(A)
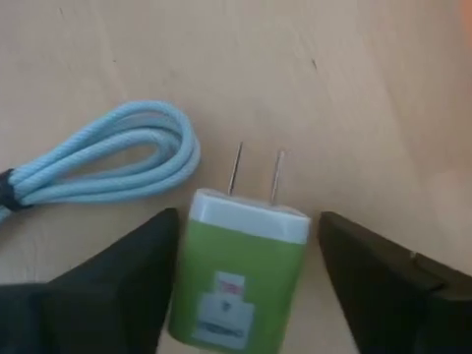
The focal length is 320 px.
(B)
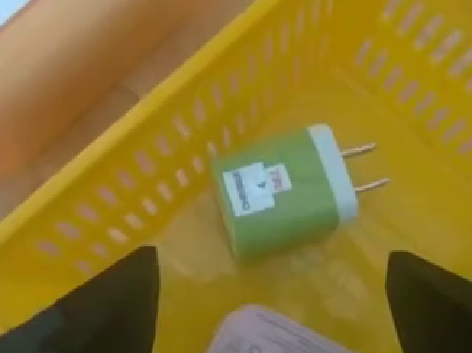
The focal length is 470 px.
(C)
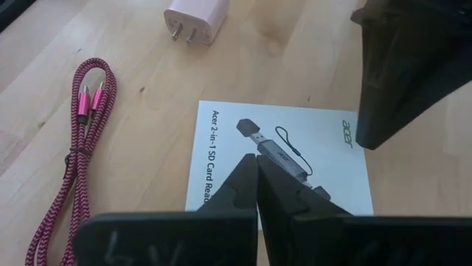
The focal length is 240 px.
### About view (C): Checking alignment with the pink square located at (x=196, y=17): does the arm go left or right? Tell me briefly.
Left!

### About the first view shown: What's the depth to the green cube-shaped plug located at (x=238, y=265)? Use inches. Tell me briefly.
Roughly 3.4 inches from the viewpoint.

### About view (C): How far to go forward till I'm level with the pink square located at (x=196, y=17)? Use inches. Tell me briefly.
4.1 inches ahead.

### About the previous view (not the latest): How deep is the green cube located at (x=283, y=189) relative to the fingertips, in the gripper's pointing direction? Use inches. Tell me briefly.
The green cube located at (x=283, y=189): 1.8 inches.

